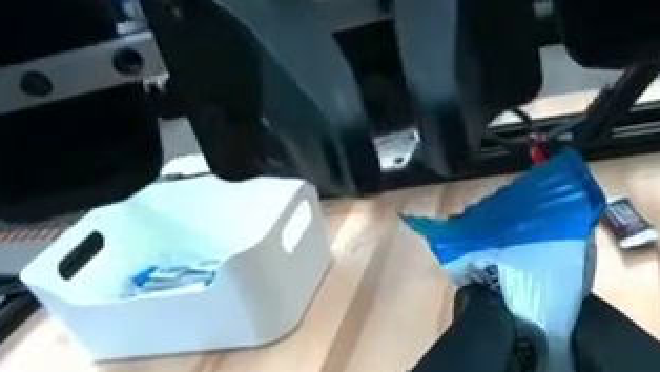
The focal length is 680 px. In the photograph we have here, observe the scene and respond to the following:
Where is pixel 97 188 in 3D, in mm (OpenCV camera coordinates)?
(-54, 1, 178)

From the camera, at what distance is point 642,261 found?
434 mm

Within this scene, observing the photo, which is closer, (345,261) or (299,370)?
(299,370)

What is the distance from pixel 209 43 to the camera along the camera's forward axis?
0.472 ft

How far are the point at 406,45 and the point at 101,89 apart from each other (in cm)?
9.2

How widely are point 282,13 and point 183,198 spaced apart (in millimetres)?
514

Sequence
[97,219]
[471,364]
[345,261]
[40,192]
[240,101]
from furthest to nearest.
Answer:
[97,219], [345,261], [40,192], [240,101], [471,364]

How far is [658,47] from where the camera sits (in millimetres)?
162

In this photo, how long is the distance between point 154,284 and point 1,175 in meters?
0.449

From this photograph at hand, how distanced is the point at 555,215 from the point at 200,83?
0.086 metres

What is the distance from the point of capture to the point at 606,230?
482 mm

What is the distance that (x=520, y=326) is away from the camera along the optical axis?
8.8 cm

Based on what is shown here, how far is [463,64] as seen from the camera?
0.106 meters

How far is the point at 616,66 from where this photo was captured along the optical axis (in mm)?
167

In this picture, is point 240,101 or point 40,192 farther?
point 40,192

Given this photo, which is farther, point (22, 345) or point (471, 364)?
point (22, 345)

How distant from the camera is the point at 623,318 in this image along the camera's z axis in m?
0.087

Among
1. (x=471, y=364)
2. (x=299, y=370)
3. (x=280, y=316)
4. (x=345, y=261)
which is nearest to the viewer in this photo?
(x=471, y=364)

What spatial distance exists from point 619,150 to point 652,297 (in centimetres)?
20.7

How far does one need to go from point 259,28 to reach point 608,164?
515 mm

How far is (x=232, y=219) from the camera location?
61.3cm

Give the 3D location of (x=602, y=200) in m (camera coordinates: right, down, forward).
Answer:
(0.038, 0.002, 0.090)

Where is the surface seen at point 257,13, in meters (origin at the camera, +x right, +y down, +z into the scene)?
(-0.012, -0.030, 0.124)
